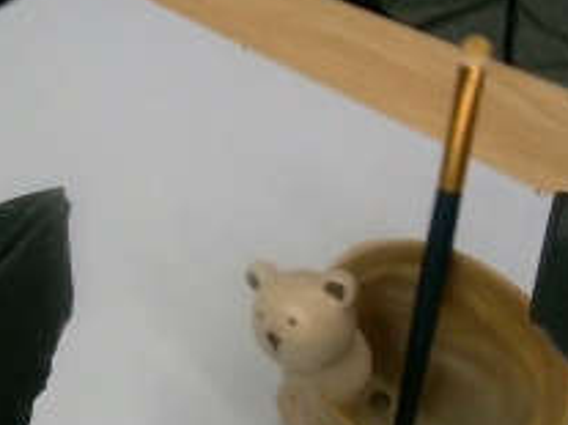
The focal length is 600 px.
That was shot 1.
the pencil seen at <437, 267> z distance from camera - 0.17m
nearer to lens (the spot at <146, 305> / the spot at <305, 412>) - the spot at <305, 412>
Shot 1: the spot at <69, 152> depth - 0.34m
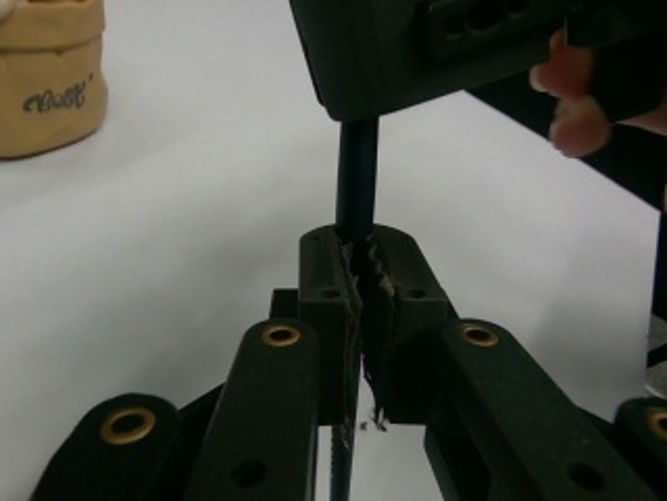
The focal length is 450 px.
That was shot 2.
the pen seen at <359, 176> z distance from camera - 0.08m
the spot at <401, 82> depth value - 0.08m
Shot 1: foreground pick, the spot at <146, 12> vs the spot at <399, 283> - the spot at <399, 283>
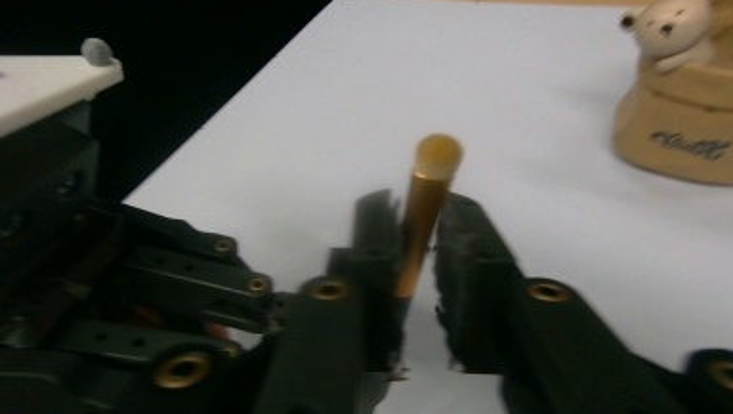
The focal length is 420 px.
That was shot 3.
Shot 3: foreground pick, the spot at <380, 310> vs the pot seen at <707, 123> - the spot at <380, 310>
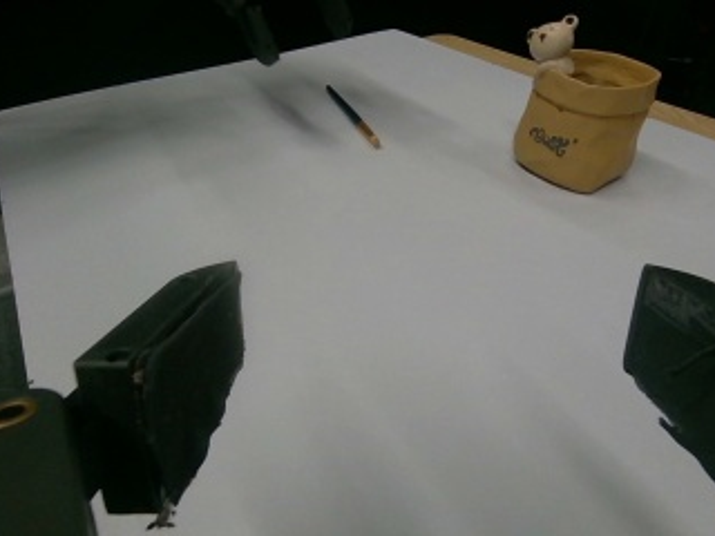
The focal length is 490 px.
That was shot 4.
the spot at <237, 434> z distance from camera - 0.21m
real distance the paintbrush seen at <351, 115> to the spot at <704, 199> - 0.29m
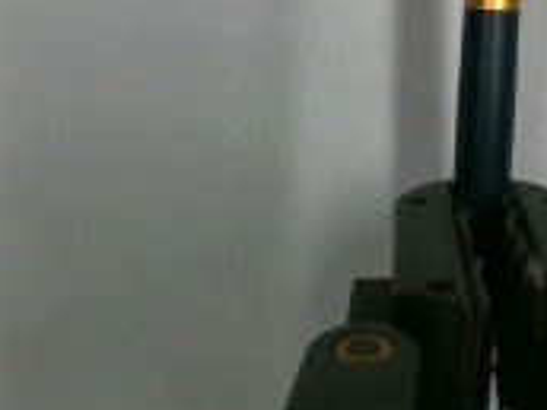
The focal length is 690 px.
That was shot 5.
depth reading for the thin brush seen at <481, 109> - 0.08m
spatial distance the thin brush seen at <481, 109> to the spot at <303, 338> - 0.06m
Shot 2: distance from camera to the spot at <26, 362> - 0.16m
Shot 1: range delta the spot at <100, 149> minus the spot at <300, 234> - 0.05m
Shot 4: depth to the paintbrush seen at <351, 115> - 0.45m
